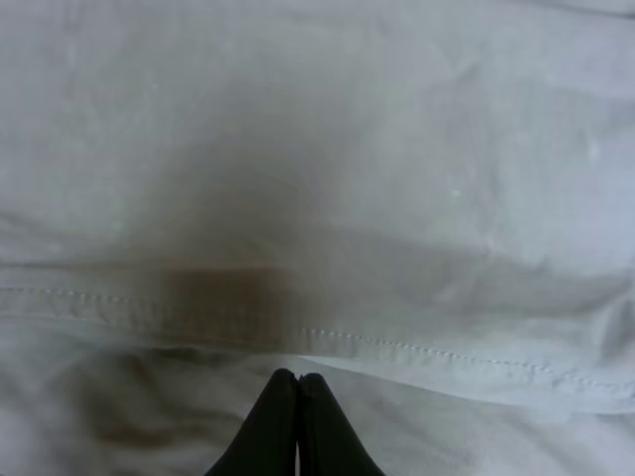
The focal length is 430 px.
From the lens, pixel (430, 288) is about 14.4 centimetres away.
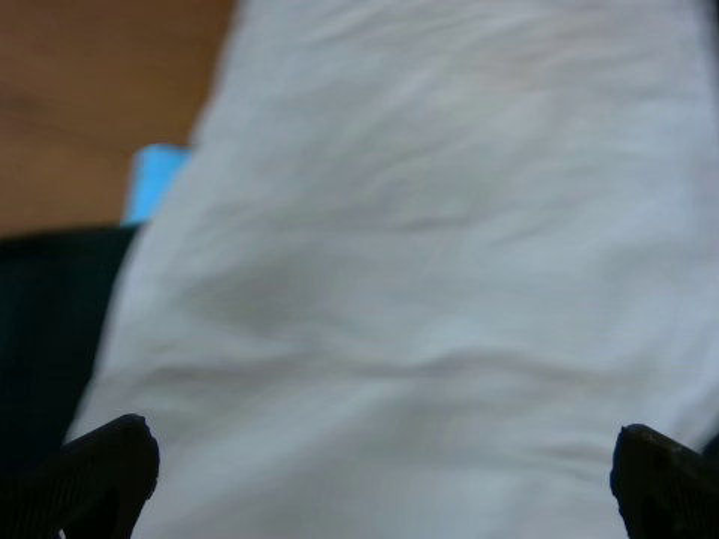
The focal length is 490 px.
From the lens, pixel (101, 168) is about 30.1 centimetres away.
